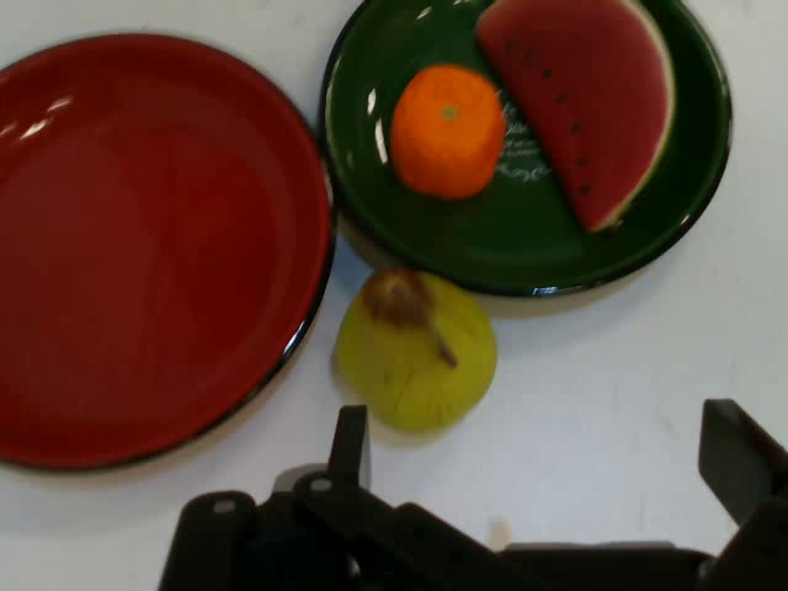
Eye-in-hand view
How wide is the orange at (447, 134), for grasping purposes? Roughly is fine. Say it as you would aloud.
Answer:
Six centimetres.
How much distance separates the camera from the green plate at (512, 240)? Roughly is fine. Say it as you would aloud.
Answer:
Forty-one centimetres.
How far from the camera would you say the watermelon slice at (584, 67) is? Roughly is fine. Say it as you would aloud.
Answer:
Forty-one centimetres.
